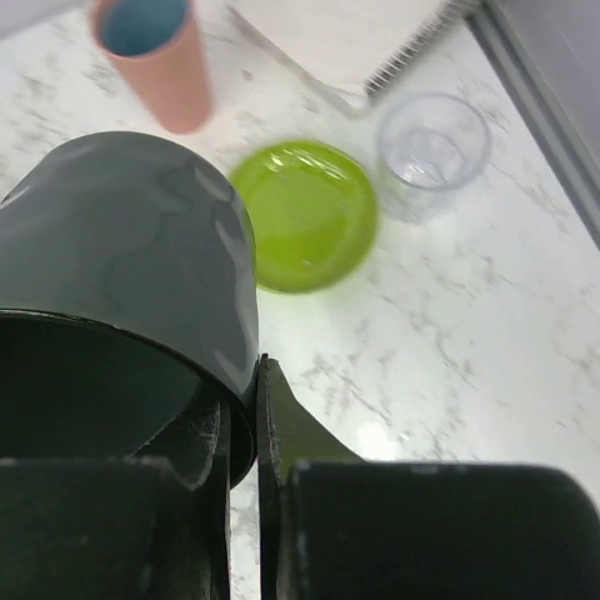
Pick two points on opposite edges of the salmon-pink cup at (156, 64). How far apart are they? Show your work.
Actual size ≈ 7.4 cm
Endpoints: (117, 71), (203, 56)
Size in pixels = sqrt((203 - 117)^2 + (71 - 56)^2) = 87 px
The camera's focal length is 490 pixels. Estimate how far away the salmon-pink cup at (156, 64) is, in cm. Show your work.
Depth = focal length * actual size / size in pixels = 490 * 7.4 / 87 = 41.7 cm
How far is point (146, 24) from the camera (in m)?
0.43
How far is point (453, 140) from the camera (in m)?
0.40
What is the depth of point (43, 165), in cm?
13.7
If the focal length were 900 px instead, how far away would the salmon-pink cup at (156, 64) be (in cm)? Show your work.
Depth = focal length * actual size / size in pixels = 900 * 7.4 / 87 = 76.6 cm
